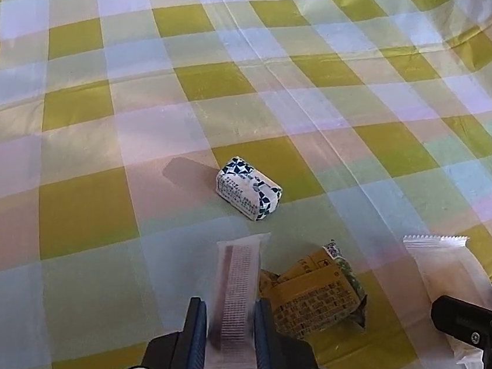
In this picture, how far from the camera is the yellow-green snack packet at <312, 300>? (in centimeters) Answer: 15.1 cm
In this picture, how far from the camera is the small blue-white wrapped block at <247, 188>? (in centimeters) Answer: 19.7 cm
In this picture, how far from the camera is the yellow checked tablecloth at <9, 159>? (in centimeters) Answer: 21.5 cm
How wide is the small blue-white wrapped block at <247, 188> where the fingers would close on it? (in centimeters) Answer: 2.5 cm
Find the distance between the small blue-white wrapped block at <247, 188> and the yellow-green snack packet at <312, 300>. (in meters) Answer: 0.074 m
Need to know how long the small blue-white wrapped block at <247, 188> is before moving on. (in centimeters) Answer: 3.8 cm
